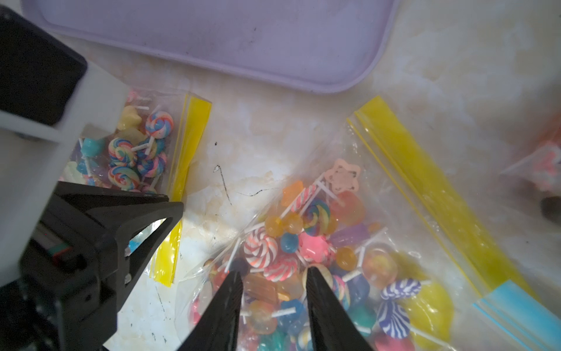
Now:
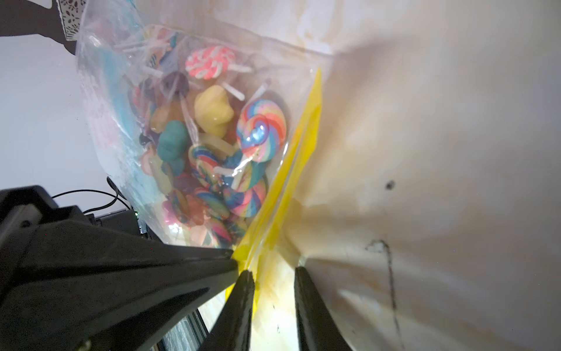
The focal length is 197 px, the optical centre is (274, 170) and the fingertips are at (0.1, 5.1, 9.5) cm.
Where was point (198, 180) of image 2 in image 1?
[116, 164]
